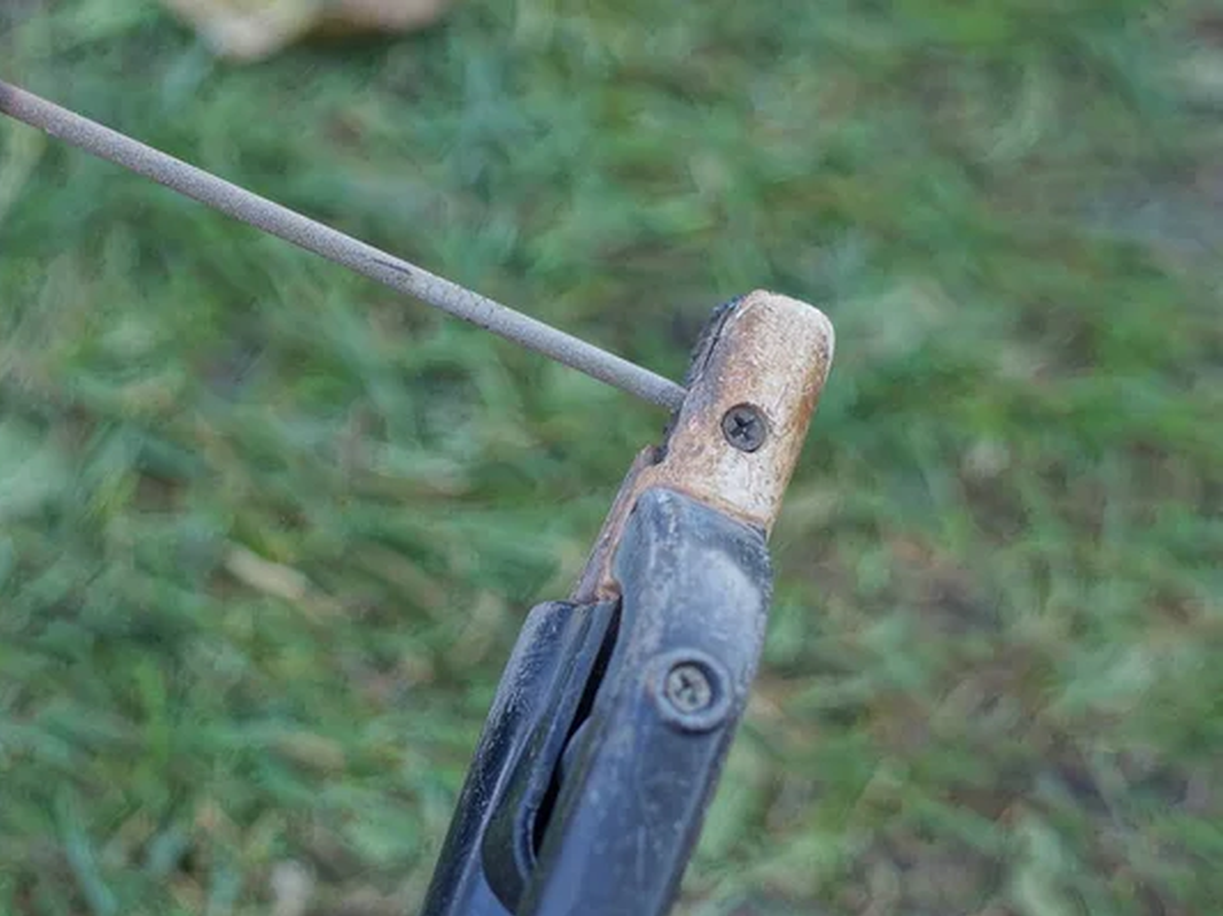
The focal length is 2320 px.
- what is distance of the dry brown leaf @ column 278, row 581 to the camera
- About 25.0 in.
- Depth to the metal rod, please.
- About 17.9 in.
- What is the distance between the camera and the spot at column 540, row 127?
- About 28.7 in.
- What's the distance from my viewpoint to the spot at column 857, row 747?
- About 24.8 in.
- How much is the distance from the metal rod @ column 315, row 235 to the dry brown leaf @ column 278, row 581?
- About 7.8 in.
